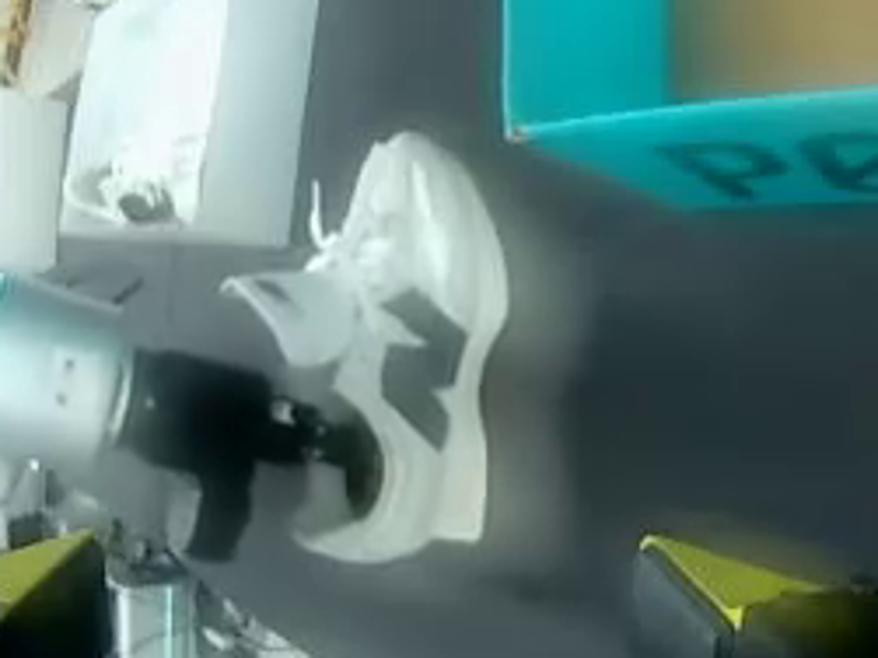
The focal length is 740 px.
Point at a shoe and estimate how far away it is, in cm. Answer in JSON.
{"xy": [397, 306], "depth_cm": 45.4}
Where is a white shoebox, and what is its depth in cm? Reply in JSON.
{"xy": [148, 106], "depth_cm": 75.6}
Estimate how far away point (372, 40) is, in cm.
60.7
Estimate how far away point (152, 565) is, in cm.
212.7
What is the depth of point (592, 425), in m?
0.42
